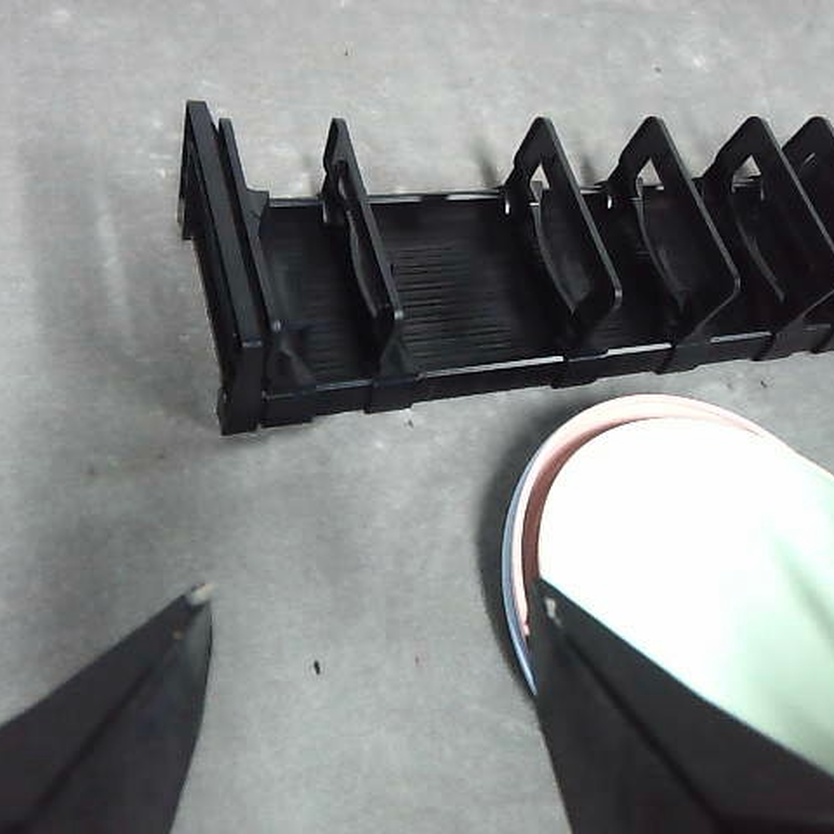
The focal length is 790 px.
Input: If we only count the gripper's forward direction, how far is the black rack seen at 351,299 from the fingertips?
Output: 28.4 cm
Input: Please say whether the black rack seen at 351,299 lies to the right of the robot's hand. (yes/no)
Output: no
